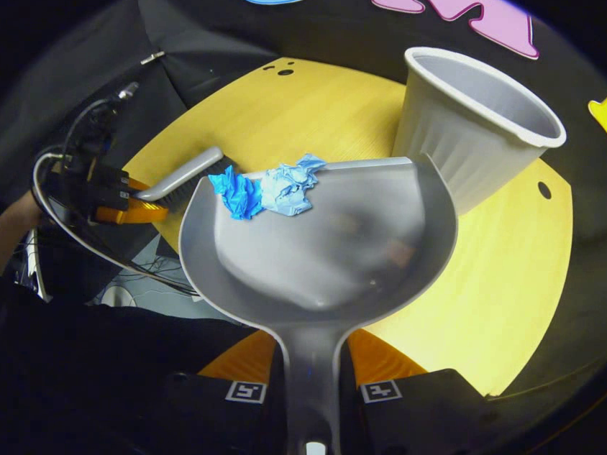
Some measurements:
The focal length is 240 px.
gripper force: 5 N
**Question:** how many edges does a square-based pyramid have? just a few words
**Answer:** Eight edges

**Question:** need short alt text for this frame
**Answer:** Gripper holding a grey dustpan with crumpled blue paper

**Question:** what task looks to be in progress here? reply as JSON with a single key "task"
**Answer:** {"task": "sweeping crumpled paper into a dustpan to throw it away"}

**Question:** What's the range from the camera to the grey dustpan seen at [321, 248], in centimetres?
**Answer:** Roughly 16.5 centimetres.

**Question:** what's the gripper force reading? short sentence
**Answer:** The gripper force reads 5 N.

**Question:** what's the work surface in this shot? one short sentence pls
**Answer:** It's a yellow tabletop with a curved edge and a few dark holes in it.

**Question:** Find the depth of pixel [475, 358]. Use centimetres.
**Answer:** Looks like 19.0 centimetres.

